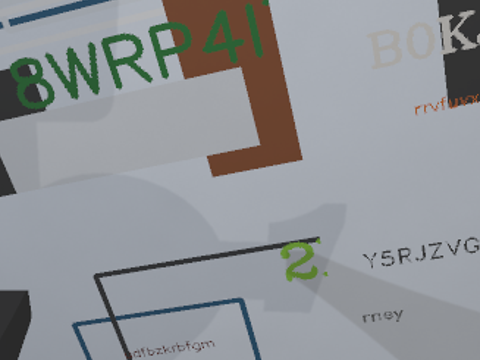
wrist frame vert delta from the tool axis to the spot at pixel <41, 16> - Up 4 centimetres.
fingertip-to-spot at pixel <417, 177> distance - 8 centimetres.
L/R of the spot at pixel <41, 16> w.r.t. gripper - Left.
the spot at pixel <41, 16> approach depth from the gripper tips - 7 centimetres.
